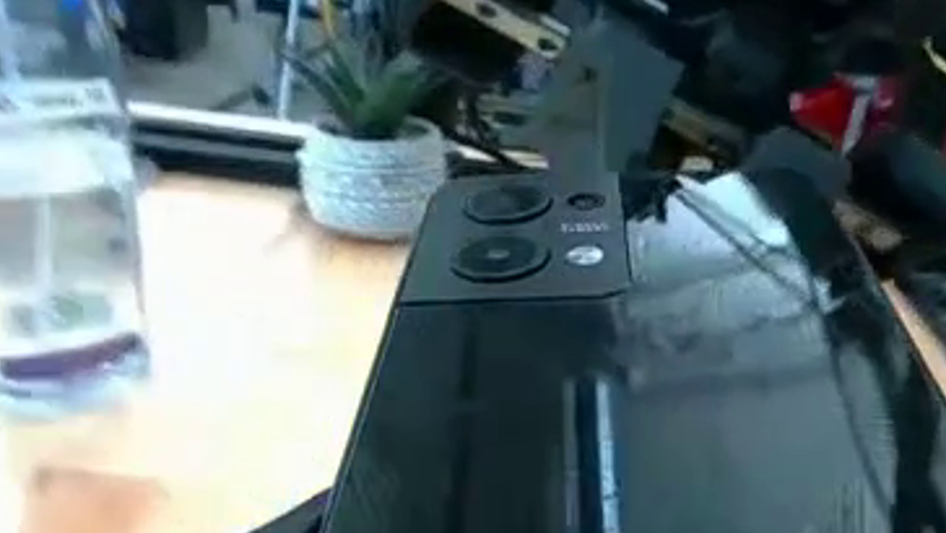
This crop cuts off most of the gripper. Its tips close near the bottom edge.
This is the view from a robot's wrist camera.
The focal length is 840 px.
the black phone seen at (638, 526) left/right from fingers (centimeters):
left by 0.2
